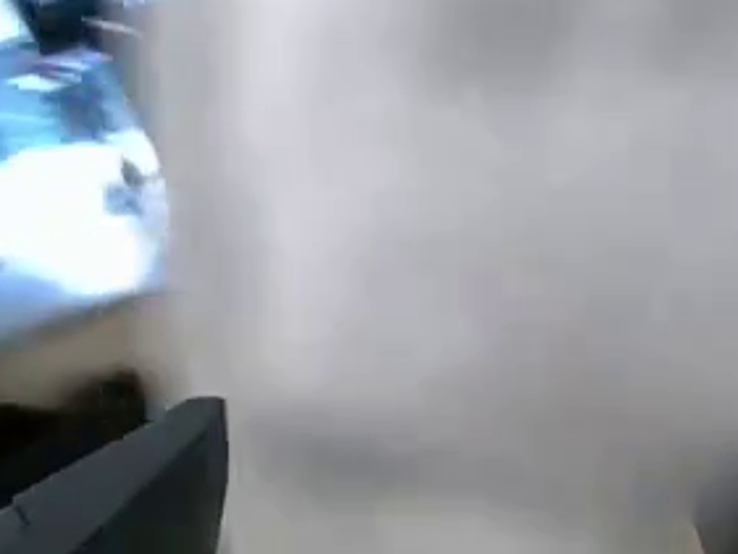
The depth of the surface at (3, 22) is 401 cm.
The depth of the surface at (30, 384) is 49 cm.
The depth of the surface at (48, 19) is 400 cm.
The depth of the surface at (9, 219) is 429 cm.
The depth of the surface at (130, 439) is 9 cm.
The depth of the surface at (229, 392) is 11 cm.
